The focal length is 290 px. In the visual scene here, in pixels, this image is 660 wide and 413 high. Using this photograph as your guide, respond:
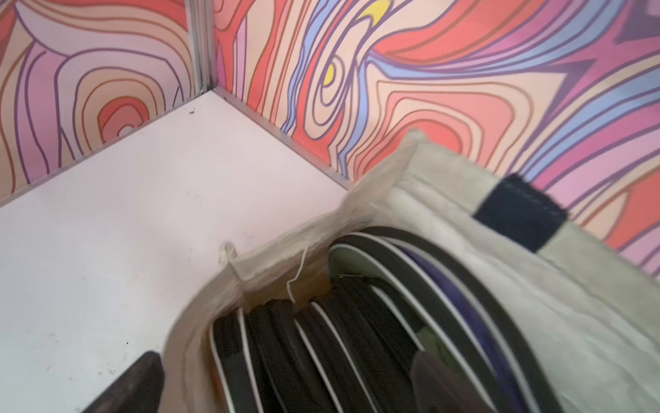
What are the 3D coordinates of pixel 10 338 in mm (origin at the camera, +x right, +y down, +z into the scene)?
(-343, 133, 257)

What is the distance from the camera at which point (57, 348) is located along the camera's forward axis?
0.267 m

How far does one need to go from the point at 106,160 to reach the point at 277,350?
42.1 cm

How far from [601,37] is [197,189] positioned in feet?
1.565

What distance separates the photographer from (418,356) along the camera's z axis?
0.333 ft

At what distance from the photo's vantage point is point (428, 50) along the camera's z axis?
36.6cm

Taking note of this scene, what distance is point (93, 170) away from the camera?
387mm

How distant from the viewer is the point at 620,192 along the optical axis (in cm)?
35.4

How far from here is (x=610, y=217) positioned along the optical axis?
0.371m

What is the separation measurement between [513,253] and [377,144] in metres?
0.303

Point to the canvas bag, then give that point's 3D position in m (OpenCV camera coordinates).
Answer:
(576,327), at (0.139, 0.064, 0.190)

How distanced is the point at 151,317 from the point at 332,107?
38.6 centimetres

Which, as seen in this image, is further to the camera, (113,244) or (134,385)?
(113,244)

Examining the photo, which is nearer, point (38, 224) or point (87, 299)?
point (87, 299)

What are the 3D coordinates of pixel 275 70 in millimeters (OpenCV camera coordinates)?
(-98, -224, 494)

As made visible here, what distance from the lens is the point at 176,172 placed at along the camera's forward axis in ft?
1.402

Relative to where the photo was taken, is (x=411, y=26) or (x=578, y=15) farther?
(x=411, y=26)

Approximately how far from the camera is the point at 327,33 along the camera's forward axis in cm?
41.4
